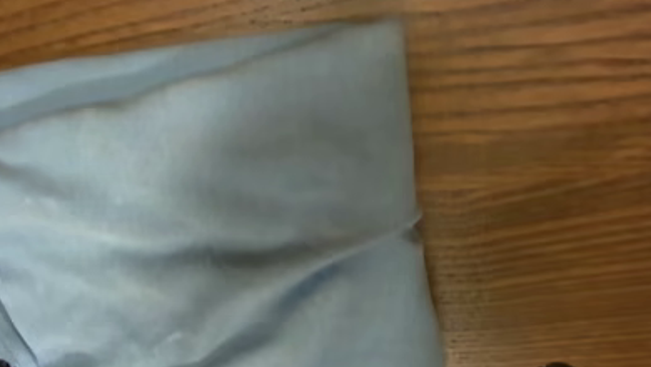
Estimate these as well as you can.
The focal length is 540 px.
Give me the depth of the spot at pixel [62, 80].
=> 0.205 m
Is the separation between the spot at pixel [207, 80] and the camera under 0.3 m? Write 1 for yes and 0 for no.
=> 1
Could you estimate how far the spot at pixel [302, 317] is from the camera?
=> 0.221 m
Judge whether the spot at pixel [451, 125] lies more than 0.3 m away from the camera. Write 1 for yes and 0 for no.
=> 0
